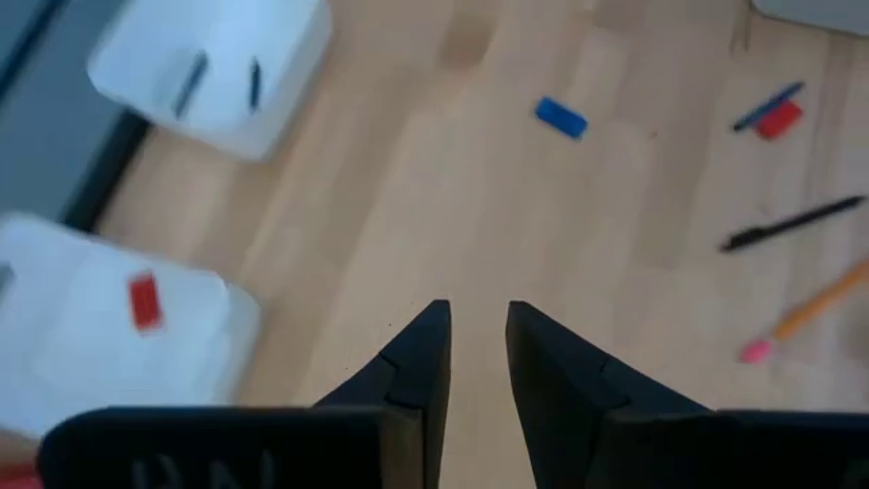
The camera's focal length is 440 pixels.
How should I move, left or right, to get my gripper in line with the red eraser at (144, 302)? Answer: For the red eraser at (144, 302), it's left.
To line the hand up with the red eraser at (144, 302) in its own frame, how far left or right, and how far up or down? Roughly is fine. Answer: The gripper should go 11 inches left and 5 inches down.
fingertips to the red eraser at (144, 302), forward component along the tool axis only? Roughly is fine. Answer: The red eraser at (144, 302) is 10 inches ahead.
